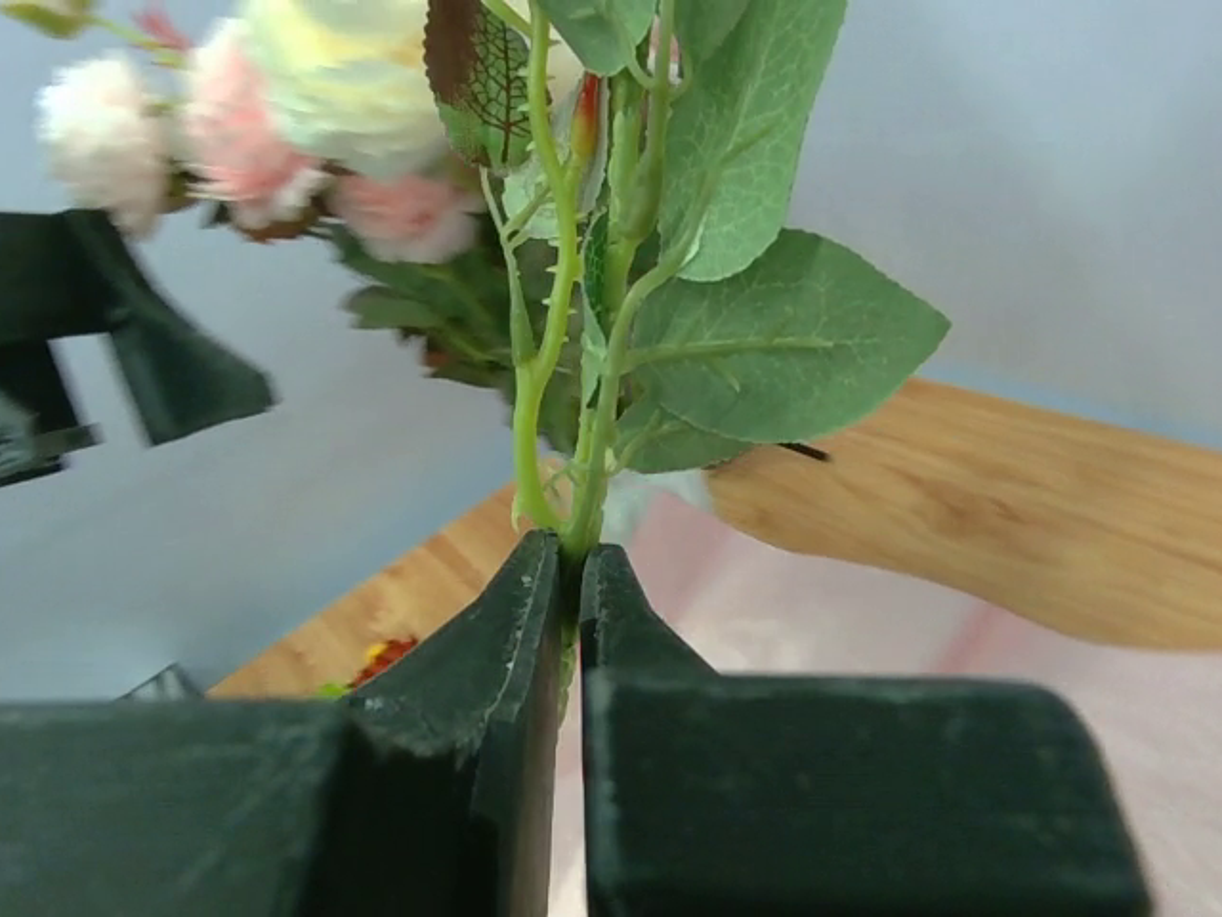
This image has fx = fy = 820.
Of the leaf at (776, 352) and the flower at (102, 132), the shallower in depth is the leaf.
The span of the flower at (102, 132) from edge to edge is 4.7 centimeters.
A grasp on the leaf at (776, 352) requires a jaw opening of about 3.1 centimeters.
